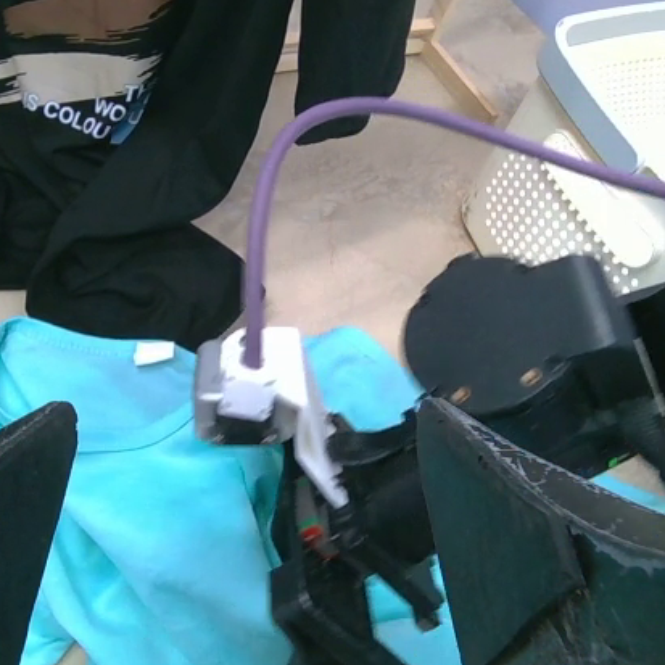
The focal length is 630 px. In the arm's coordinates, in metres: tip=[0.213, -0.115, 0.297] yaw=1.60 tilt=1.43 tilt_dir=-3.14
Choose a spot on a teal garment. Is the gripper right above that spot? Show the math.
Teal garment: at (163, 556)
Where the gripper would land: (169, 595)
Offset right in the image ≈ -0.005 m
Offset up in the image ≈ 0.021 m
Image right, in the arm's axes = (cos(yaw), sin(yaw)) = (cos(1.60), sin(1.60)) = (-0.029, 1.000)
Image up, in the arm's axes = (-sin(yaw), cos(yaw)) = (-1.000, -0.029)
Move = offset right * image right + offset up * image up = -0.005 * (-0.029, 1.000) + 0.021 * (-1.000, -0.029) = (-0.021, -0.006) m
New position = tip + move = (0.213, -0.115) + (-0.021, -0.006) = (0.192, -0.121) m
Distance to move = sqrt((-0.021)^2 + (-0.006)^2) = 0.022 m
Lined up (within 0.02 m)? 0.022 >= 0.02, so no
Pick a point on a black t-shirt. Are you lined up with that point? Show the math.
Black t-shirt: at (84, 70)
Where the gripper would land: (169, 595)
Offset right in the image ≈ -0.098 m
Offset up in the image ≈ 0.336 m
Image right, in the arm's axes = (cos(yaw), sin(yaw)) = (cos(1.60), sin(1.60)) = (-0.029, 1.000)
Image up, in the arm's axes = (-sin(yaw), cos(yaw)) = (-1.000, -0.029)
Move = offset right * image right + offset up * image up = -0.098 * (-0.029, 1.000) + 0.336 * (-1.000, -0.029) = (-0.333, -0.108) m
New position = tip + move = (0.213, -0.115) + (-0.333, -0.108) = (-0.120, -0.223) m
Distance to move = sqrt((-0.333)^2 + (-0.108)^2) = 0.350 m
Lined up (within 0.02 m)? 0.350 >= 0.02, so no
